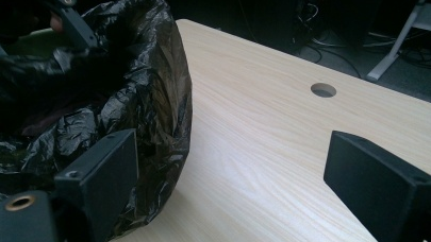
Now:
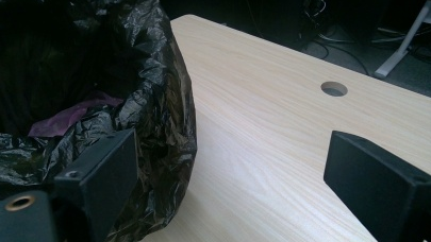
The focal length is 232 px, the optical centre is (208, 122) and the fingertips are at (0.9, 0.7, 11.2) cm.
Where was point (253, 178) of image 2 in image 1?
[244, 177]
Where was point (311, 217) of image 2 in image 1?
[300, 214]
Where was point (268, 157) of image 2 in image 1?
[259, 157]
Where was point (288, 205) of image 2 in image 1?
[278, 202]
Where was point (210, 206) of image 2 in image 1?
[200, 205]
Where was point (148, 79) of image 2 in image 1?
[133, 79]
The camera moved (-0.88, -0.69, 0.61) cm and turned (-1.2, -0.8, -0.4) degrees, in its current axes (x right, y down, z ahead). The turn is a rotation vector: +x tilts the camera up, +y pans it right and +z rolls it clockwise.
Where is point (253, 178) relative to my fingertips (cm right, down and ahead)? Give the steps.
Match in image 1: (244, 177)
Lens distortion: small
Corrected for the turn = (244, 177) rotated by (1.2, 0.8, 0.4) degrees = (247, 172)
Disparity in x = 247 - 253 = -6 px, too small to triangulate
Depth ≈ 33.7 cm
Right of the camera = (x - centre x) × depth / focal length = (253 - 208) × 33.7 / 232 = 6.5 cm
Down from the camera = (y - centre y) × depth / focal length = (178 - 122) × 33.7 / 232 = 8.1 cm
Offset = (right, down, depth) - fingertips = (6.5, 8.1, 33.7) - (0.9, 0.7, 11.2) = (5.6, 7.4, 22.5) cm
Between the fingers? no
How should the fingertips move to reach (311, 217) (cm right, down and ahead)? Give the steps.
Match in image 1: (300, 214)
Lens distortion: small, but there's too little parallax to triangulate reliably
Depth ≈ 29.5 cm
Right of the camera = (x - centre x) × depth / focal length = (311 - 208) × 29.5 / 232 = 13.1 cm
Down from the camera = (y - centre y) × depth / focal length = (217 - 122) × 29.5 / 232 = 12.1 cm
Offset = (right, down, depth) - fingertips = (13.1, 12.1, 29.5) - (0.9, 0.7, 11.2) = (12.2, 11.4, 18.3) cm
Between the fingers? no
